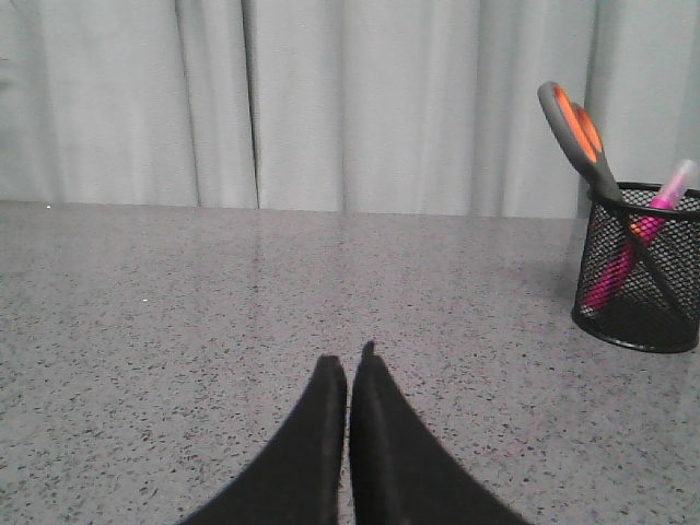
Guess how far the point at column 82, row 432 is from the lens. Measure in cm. 26.5 centimetres
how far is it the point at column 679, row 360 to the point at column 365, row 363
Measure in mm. 323 millimetres
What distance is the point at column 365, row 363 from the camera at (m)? 0.109 metres
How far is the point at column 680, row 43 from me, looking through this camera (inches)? 23.9 inches
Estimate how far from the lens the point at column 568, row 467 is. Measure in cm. 25.3 centimetres
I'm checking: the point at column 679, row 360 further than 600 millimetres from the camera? No
